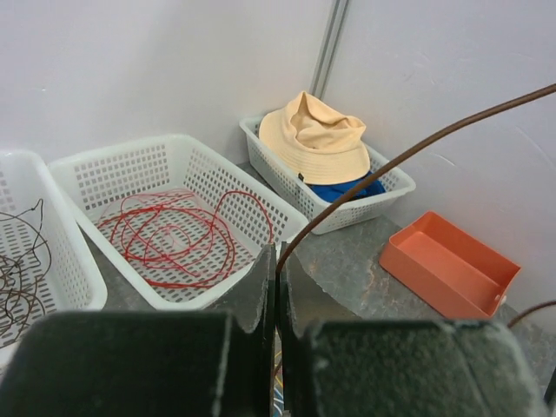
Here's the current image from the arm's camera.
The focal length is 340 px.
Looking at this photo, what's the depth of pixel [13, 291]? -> 0.436 m
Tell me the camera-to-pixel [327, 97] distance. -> 0.861 m
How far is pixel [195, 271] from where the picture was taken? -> 0.530 m
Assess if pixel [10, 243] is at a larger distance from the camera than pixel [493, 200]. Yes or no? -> No
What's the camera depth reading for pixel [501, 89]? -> 0.583 m
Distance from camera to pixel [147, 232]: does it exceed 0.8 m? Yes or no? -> No
